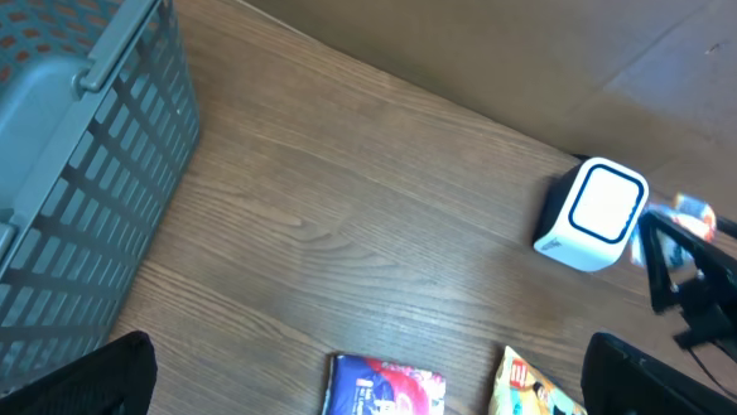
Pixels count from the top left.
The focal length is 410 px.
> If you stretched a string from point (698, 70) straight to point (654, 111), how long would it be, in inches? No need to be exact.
It's about 3 inches.
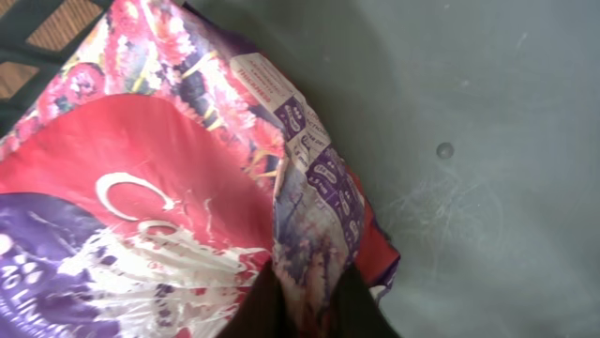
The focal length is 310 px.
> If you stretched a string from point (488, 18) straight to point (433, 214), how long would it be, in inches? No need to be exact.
It's about 3 inches.
